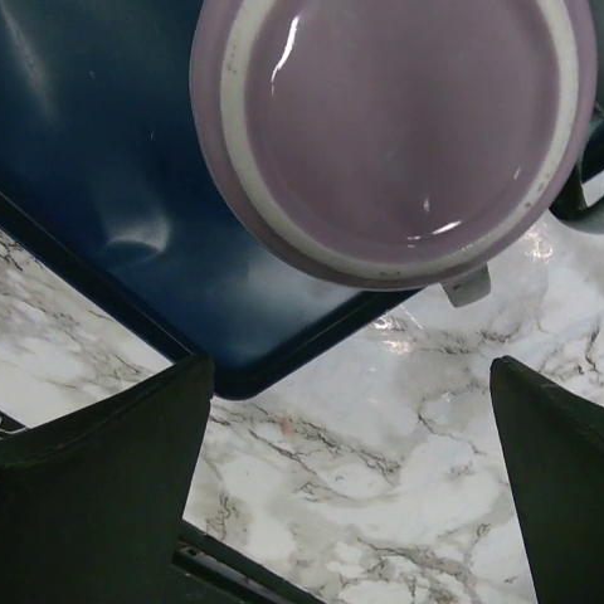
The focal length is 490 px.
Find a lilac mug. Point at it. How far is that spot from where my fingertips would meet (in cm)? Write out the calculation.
Where the fingertips would meet: at (349, 370), depth: about 14.9 cm
Lilac mug: at (388, 141), depth: about 10.0 cm
Ahead = object depth - fingertip depth = 10.0 - 14.9 = -4.9 cm
Right of the fingertips: about 1.0 cm
Down from the fingertips: about -5.3 cm
Distance = sqrt(ahead^2 + right^2 + down^2) = sqrt((-4.9)^2 + 1.0^2 + (-5.3)^2) = 7.3 cm
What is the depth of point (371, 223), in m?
0.11
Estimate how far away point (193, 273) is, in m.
0.20
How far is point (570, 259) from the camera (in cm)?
21.8
